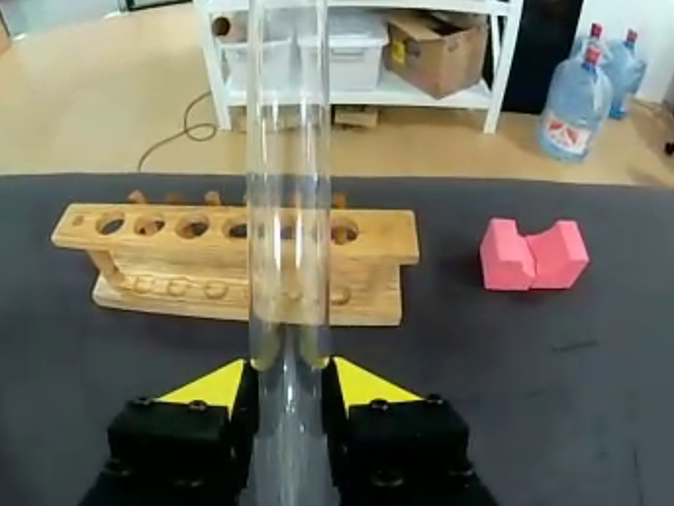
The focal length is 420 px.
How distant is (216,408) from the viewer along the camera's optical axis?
0.081 m

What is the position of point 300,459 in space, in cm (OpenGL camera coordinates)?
(-0.8, -5.5, -10.0)

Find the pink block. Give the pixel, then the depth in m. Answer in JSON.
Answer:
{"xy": [541, 255], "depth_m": 0.310}

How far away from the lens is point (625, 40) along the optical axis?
147.8 cm

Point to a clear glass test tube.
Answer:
(290, 191)

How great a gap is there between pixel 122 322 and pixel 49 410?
9.6 cm

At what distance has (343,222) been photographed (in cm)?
24.7

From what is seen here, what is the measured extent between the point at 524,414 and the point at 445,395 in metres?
0.061

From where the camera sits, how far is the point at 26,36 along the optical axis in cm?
269.4

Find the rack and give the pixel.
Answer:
(232, 257)

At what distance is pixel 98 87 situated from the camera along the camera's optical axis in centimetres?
197.8

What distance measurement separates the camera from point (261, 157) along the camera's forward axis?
10.6 centimetres

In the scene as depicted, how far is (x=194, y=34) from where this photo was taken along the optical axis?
7.569 feet

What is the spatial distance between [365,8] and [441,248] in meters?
1.511

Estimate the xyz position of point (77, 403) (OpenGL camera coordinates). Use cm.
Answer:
(-18.7, -11.7, -24.9)

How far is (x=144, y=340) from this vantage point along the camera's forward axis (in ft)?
0.936

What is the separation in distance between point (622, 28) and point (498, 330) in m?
2.242

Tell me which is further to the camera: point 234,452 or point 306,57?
point 306,57

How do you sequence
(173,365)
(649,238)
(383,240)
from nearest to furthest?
(383,240) < (173,365) < (649,238)

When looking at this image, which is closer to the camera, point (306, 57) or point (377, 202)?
point (306, 57)
